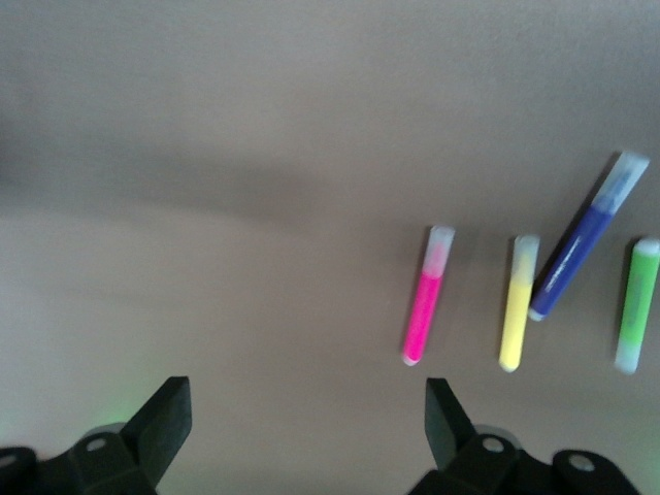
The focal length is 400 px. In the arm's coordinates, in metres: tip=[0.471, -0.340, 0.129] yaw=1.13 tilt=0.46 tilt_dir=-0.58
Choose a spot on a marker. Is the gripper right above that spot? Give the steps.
Marker: pixel (631, 165)
Spot straight below the gripper: (329, 240)
Error right in the picture: about 0.178 m
Error up in the picture: about 0.058 m
Picture right, in the arm's axes = (cos(yaw), sin(yaw)) = (cos(1.13), sin(1.13)) = (0.427, 0.904)
Picture up, in the arm's axes = (-sin(yaw), cos(yaw)) = (-0.904, 0.427)
Move = error right * picture right + error up * picture up = 0.178 * (0.427, 0.904) + 0.058 * (-0.904, 0.427) = (0.024, 0.186) m
Goal = tip + move = (0.471, -0.340) + (0.024, 0.186) = (0.495, -0.154) m
Length of the move = sqrt(0.024^2 + 0.186^2) = 0.188 m
Lined up (within 0.02 m)? 0.188 >= 0.02, so no
